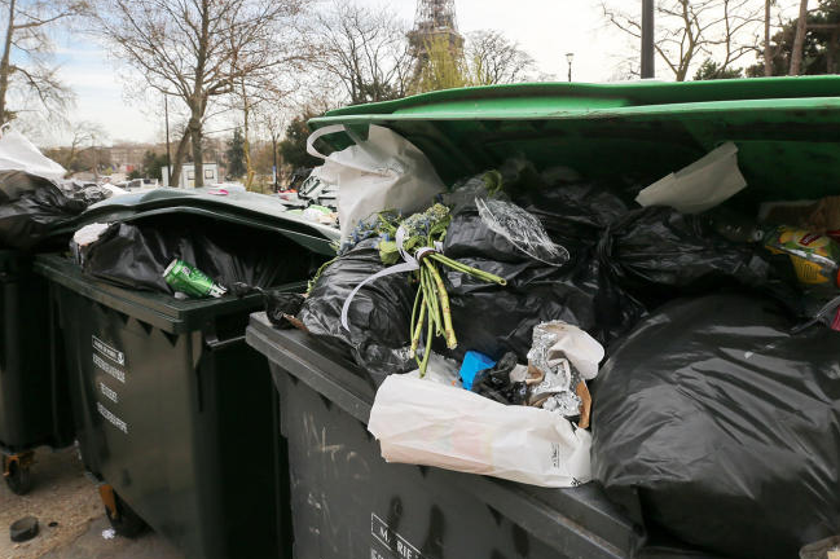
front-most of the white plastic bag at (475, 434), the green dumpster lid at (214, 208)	The white plastic bag.
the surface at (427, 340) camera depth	1.58 m.
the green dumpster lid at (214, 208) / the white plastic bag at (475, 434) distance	1.43 m.
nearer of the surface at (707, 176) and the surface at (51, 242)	The surface at (707, 176).
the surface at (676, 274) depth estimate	1.57 m.
